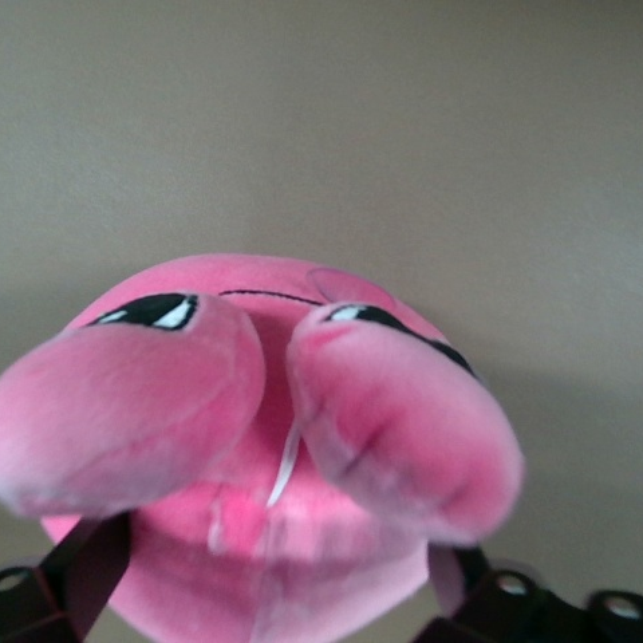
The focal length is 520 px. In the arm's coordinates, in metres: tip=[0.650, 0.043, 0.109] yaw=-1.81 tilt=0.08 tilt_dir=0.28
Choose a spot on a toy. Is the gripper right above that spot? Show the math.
Toy: pixel (334, 472)
Spot straight below the gripper: (284, 512)
Error right in the image ≈ 0.016 m
Error up in the image ≈ 0.035 m
Image right, in the arm's axes = (cos(yaw), sin(yaw)) = (cos(-1.81), sin(-1.81)) = (-0.237, -0.972)
Image up, in the arm's axes = (-sin(yaw), cos(yaw)) = (0.972, -0.237)
Move = error right × image right + error up × image up = 0.016 × (-0.237, -0.972) + 0.035 × (0.972, -0.237) = (0.030, -0.024) m
Target = tip + move = (0.650, 0.043) + (0.030, -0.024) = (0.680, 0.019) m
Length of the move = √(0.030² + (-0.024)²) = 0.038 m
Lined up (within 0.02 m)? 0.038 ≥ 0.02, so no
